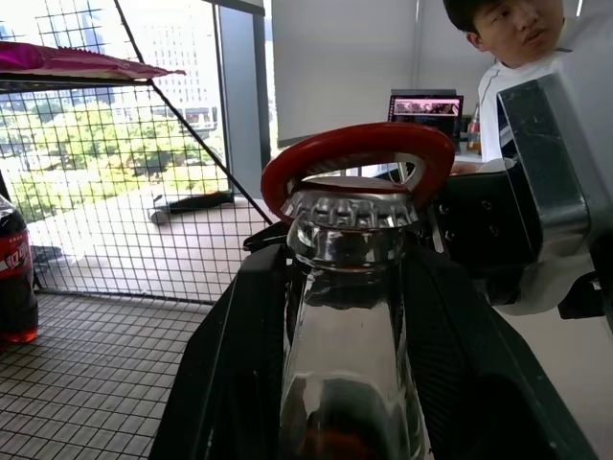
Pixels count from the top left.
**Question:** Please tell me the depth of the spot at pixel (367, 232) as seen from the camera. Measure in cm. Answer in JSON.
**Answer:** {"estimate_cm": 8.2}

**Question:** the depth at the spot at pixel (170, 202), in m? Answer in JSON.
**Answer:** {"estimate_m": 0.654}

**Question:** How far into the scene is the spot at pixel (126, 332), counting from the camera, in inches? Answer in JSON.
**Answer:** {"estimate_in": 12.6}

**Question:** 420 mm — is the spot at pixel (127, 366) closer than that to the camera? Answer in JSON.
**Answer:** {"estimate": true}

